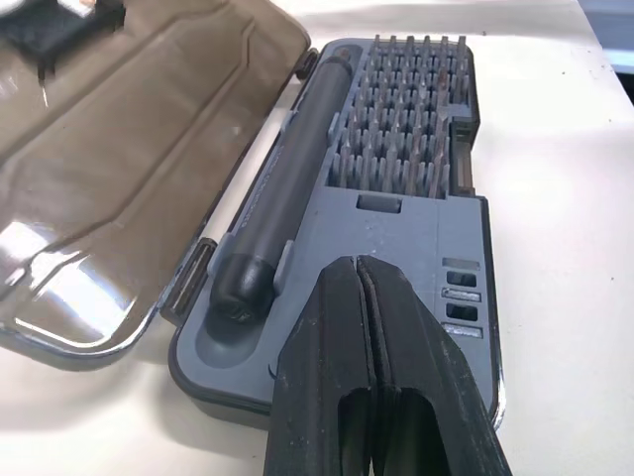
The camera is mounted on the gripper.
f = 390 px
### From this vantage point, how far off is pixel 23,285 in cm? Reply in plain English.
Around 10.3 cm.

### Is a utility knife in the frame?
No

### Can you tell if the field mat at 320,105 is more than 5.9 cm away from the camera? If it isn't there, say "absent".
absent

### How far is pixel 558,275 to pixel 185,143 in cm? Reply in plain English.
Roughly 14.1 cm in a straight line.

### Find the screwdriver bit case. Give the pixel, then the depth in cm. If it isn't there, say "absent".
417,197, 13.2 cm

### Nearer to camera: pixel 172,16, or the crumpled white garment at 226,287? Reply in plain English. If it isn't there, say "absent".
absent

